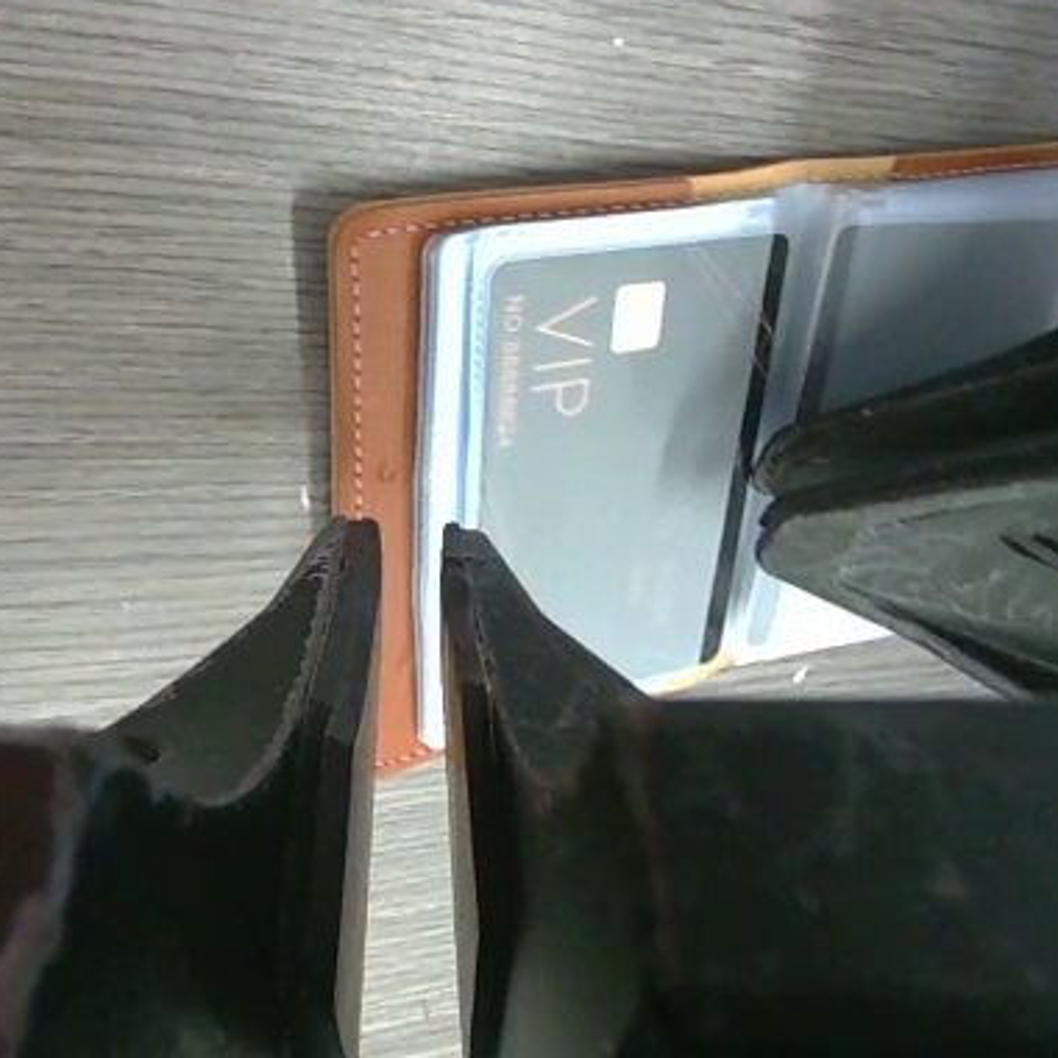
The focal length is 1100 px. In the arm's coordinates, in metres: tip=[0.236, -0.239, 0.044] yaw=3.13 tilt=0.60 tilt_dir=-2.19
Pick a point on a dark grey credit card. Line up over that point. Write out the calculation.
Dark grey credit card: pixel (625, 354)
Spot straight below the gripper: (353, 481)
Offset right in the image ≈ 0.044 m
Offset up in the image ≈ 0.017 m
Image right, in the arm's axes = (cos(yaw), sin(yaw)) = (cos(3.13), sin(3.13)) = (-1.000, 0.012)
Image up, in the arm's axes = (-sin(yaw), cos(yaw)) = (-0.012, -1.000)
Move = offset right × image right + offset up × image up = 0.044 × (-1.000, 0.012) + 0.017 × (-0.012, -1.000) = (-0.044, -0.016) m
Target = tip + move = (0.236, -0.239) + (-0.044, -0.016) = (0.192, -0.255) m
Length of the move = √((-0.044)² + (-0.016)²) = 0.047 m
Already lined up (within 0.02 m)? 0.047 ≥ 0.02, so no
